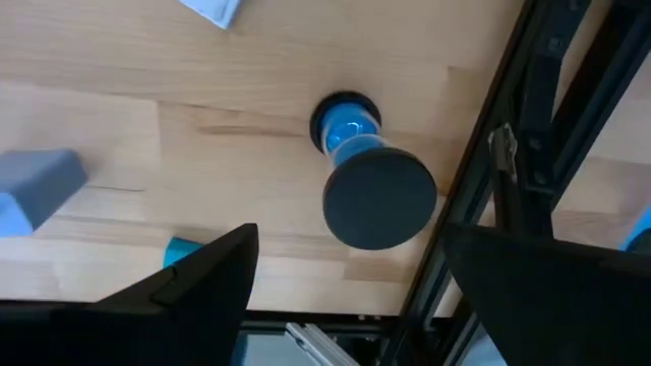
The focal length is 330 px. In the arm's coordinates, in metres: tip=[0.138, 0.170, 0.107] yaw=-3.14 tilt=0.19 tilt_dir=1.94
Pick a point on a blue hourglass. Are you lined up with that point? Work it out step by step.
Blue hourglass: pixel (363, 178)
Spot straight below the gripper: (348, 205)
Error right in the image ≈ 0.006 m
Error up in the image ≈ 0.011 m
Image right, in the arm's axes = (cos(yaw), sin(yaw)) = (cos(-3.14), sin(-3.14)) = (-1.000, -0.002)
Image up, in the arm's axes = (-sin(yaw), cos(yaw)) = (0.002, -1.000)
Move = error right · image right + error up · image up = 0.006 · (-1.000, -0.002) + 0.011 · (0.002, -1.000) = (-0.006, -0.011) m
Goal = tip + move = (0.138, 0.170) + (-0.006, -0.011) = (0.132, 0.159) m
Distance to move = √((-0.006)² + (-0.011)²) = 0.013 m
Lined up (within 0.02 m)? 0.013 < 0.02, so yes
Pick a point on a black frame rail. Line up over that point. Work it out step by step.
Black frame rail: pixel (488, 132)
Spot straight below the gripper: (348, 205)
Error right in the image ≈ 0.103 m
Error up in the image ≈ -0.008 m (measured parallel to the ground, though from here the point appears above the landing spot)
Image right, in the arm's axes = (cos(yaw), sin(yaw)) = (cos(-3.14), sin(-3.14)) = (-1.000, -0.002)
Image up, in the arm's axes = (-sin(yaw), cos(yaw)) = (0.002, -1.000)
Move = error right · image right + error up · image up = 0.103 · (-1.000, -0.002) + (-0.008) · (0.002, -1.000) = (-0.103, 0.008) m
Goal = tip + move = (0.138, 0.170) + (-0.103, 0.008) = (0.035, 0.178) m
Distance to move = √((-0.103)² + 0.008²) = 0.103 m
Lined up before moving (within 0.02 m)? 0.103 ≥ 0.02, so no
